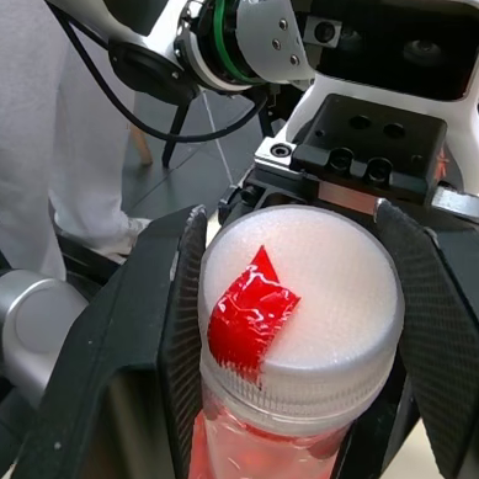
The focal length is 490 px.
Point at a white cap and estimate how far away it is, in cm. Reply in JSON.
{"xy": [326, 363], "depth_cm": 7.6}
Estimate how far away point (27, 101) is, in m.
0.697
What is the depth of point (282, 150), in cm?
13.8
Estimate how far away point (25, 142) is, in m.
0.728
